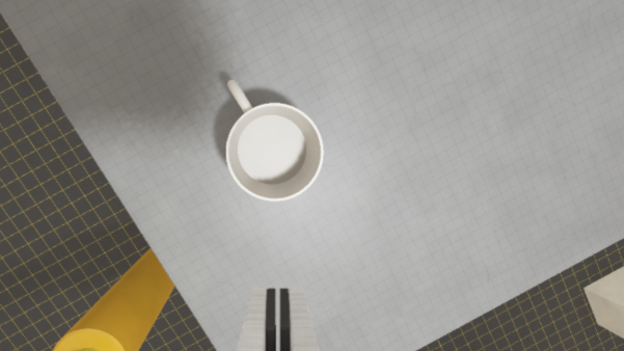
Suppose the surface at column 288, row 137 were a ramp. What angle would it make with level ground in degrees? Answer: 0
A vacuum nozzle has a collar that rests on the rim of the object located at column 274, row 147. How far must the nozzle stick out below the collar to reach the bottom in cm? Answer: 8.0
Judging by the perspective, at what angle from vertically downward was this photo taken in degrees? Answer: 10
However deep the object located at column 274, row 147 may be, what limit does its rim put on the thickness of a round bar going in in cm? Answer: 9.2
